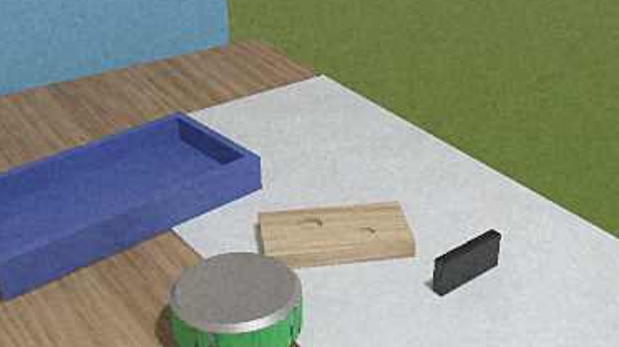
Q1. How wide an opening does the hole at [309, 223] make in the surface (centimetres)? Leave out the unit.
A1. 1.9

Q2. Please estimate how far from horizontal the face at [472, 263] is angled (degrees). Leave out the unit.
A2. 90

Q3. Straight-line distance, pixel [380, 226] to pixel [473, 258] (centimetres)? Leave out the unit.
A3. 8.2

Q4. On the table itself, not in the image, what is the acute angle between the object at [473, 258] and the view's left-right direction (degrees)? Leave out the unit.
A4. 38

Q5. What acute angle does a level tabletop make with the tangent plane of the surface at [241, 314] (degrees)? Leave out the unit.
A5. 1

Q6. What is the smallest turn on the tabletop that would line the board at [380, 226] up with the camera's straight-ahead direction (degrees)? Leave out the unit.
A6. 83

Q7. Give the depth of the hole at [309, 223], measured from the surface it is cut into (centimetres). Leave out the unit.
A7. 0.5

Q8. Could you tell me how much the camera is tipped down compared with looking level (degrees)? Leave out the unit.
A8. 30

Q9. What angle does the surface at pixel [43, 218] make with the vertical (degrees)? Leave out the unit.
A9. 90

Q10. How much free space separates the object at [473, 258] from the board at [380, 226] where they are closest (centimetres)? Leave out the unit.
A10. 3.9

